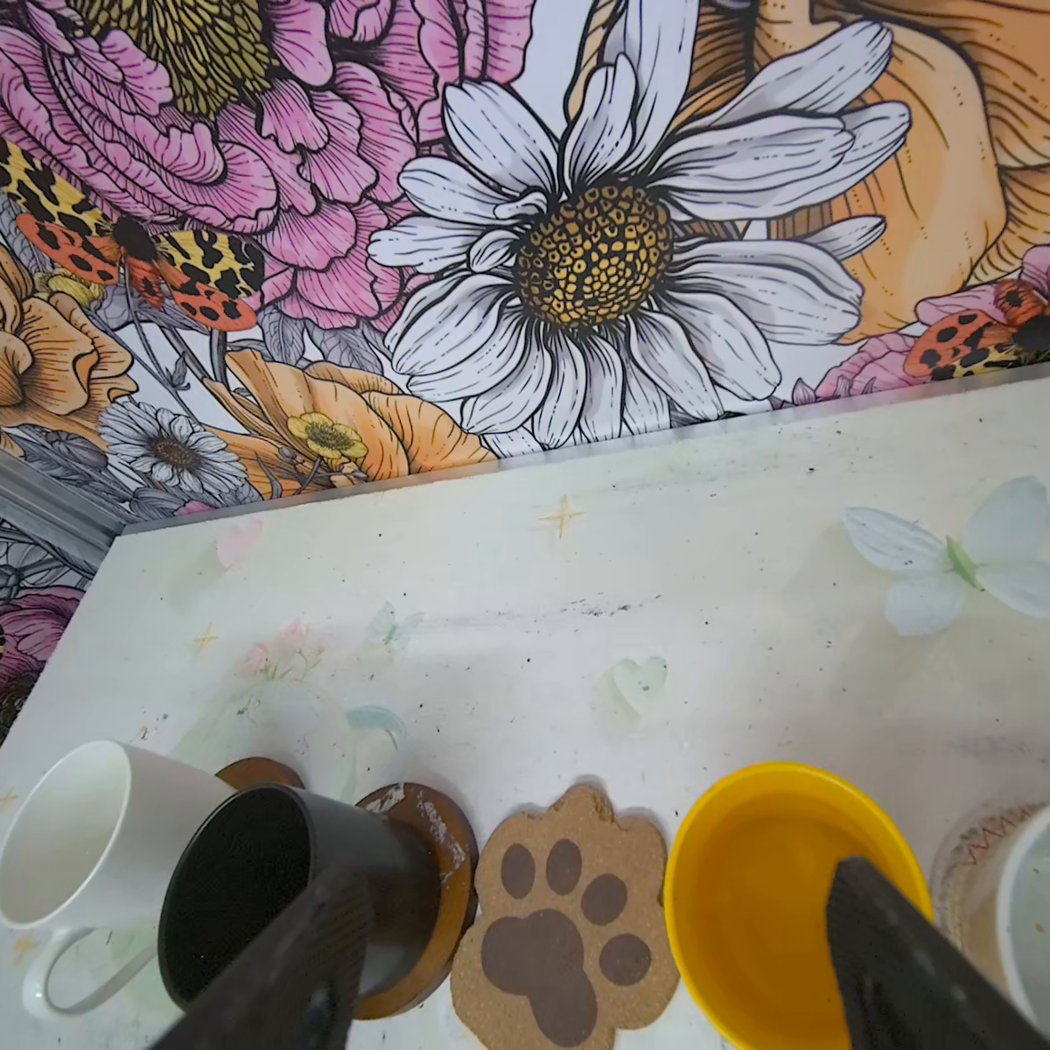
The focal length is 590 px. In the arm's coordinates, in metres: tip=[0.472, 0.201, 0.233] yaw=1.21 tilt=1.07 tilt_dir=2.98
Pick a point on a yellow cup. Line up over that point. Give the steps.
Yellow cup: pixel (768, 865)
Where the gripper would land: (750, 933)
Error right in the image ≈ 0.012 m
Error up in the image ≈ 0.024 m
Image right, in the arm's axes = (cos(yaw), sin(yaw)) = (cos(1.21), sin(1.21)) = (0.353, 0.936)
Image up, in the arm's axes = (-sin(yaw), cos(yaw)) = (-0.936, 0.353)
Move = error right · image right + error up · image up = 0.012 · (0.353, 0.936) + 0.024 · (-0.936, 0.353) = (-0.018, 0.020) m
Target = tip + move = (0.472, 0.201) + (-0.018, 0.020) = (0.454, 0.221) m
Distance to move = √((-0.018)² + 0.020²) = 0.027 m
Lined up already (within 0.02 m)? 0.027 ≥ 0.02, so no
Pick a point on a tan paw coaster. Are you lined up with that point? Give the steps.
Tan paw coaster: pixel (564, 971)
Where the gripper would land: (750, 933)
Error right in the image ≈ -0.091 m
Error up in the image ≈ -0.013 m
Image right, in the arm's axes = (cos(yaw), sin(yaw)) = (cos(1.21), sin(1.21)) = (0.353, 0.936)
Image up, in the arm's axes = (-sin(yaw), cos(yaw)) = (-0.936, 0.353)
Move = error right · image right + error up · image up = -0.091 · (0.353, 0.936) + (-0.013) · (-0.936, 0.353) = (-0.020, -0.090) m
Target = tip + move = (0.472, 0.201) + (-0.020, -0.090) = (0.452, 0.111) m
Distance to move = √((-0.020)² + (-0.090)²) = 0.092 m
Lined up (within 0.02 m)? 0.092 ≥ 0.02, so no
